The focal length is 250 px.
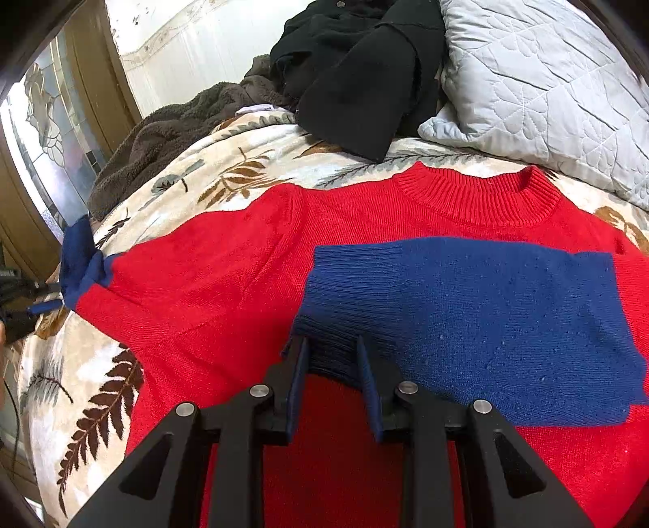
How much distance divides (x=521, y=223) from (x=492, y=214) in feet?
0.080

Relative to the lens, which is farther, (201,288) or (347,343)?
(201,288)

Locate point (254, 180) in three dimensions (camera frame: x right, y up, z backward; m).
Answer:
(-0.092, 0.119, -0.283)

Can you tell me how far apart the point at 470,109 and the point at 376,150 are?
130 millimetres

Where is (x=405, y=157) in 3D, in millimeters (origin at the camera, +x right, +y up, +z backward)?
(86, 136, -252)

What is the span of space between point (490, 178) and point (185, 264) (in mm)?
270

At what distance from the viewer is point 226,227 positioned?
186 mm

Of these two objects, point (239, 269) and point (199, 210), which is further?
point (199, 210)

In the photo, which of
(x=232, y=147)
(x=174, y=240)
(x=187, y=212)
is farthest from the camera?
(x=232, y=147)

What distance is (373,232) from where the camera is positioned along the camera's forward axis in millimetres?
160

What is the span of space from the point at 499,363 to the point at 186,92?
1124mm

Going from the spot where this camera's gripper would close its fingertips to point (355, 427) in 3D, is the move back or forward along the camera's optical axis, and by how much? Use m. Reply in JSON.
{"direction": "back", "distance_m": 0.038}

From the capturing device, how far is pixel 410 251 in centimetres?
13.8

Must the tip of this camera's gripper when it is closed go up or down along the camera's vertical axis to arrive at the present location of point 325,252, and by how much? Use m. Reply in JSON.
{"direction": "up", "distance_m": 0.052}

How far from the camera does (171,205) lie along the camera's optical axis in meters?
0.297

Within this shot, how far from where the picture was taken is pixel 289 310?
5.14 inches

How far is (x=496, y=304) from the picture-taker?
0.336 feet

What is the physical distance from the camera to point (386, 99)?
222 millimetres

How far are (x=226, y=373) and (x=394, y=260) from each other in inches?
4.26

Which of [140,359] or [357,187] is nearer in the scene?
[140,359]

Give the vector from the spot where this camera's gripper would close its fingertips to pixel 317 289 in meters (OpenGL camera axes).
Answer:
(-0.007, 0.030, -0.007)

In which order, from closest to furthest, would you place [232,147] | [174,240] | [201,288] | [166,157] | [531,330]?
[531,330], [201,288], [174,240], [232,147], [166,157]

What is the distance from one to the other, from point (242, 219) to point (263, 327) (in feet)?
0.337

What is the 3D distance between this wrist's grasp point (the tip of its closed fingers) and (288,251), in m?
0.066

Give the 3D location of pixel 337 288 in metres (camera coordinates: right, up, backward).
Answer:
(0.004, -0.006, -0.135)

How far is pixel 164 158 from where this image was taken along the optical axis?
0.417 m

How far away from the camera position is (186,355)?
11.6 cm
